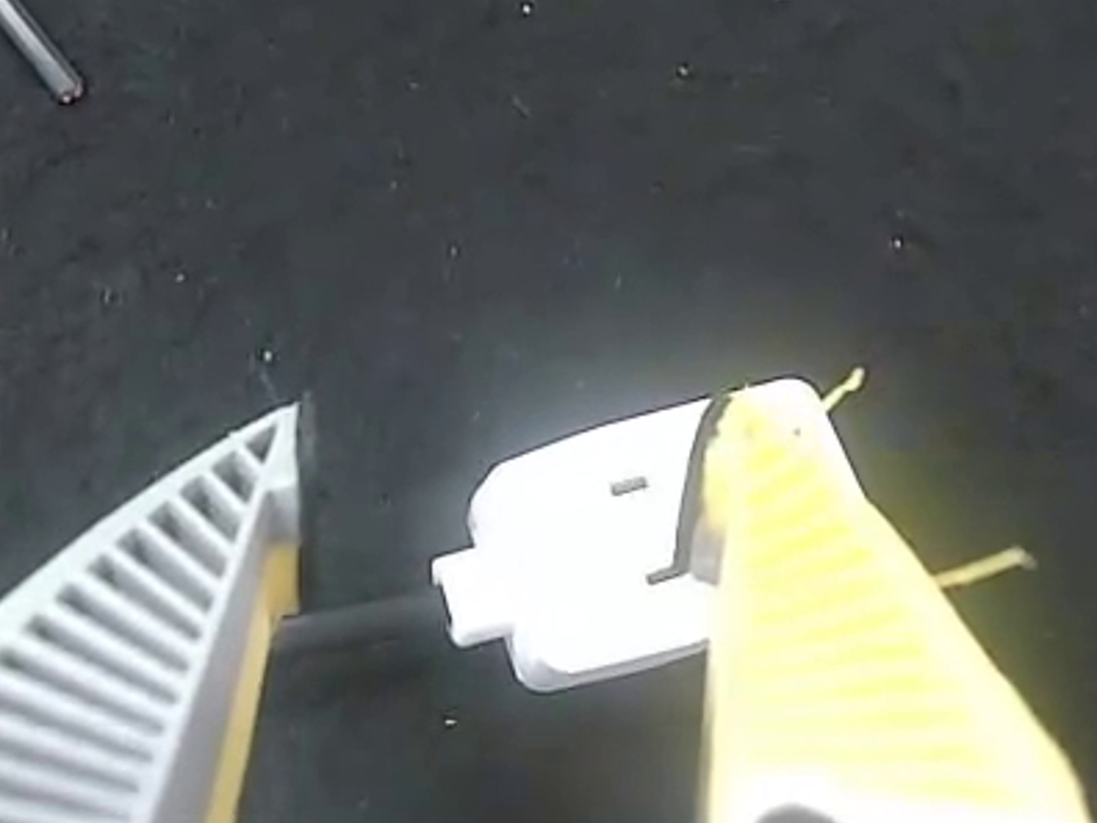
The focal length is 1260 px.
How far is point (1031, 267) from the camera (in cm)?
20.5
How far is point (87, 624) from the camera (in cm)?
9.5
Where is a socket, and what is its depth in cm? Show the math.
Pixel: (594, 574)
Edges: (558, 443), (622, 675)
Span in the image = sqrt((622 - 558)**2 + (675 - 443)**2) = 241 px
Physical span ~ 2.9 cm
Depth = focal length * physical span / span in the image = 1260 * 2.9 / 241 = 15.2 cm
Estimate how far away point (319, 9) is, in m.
0.210
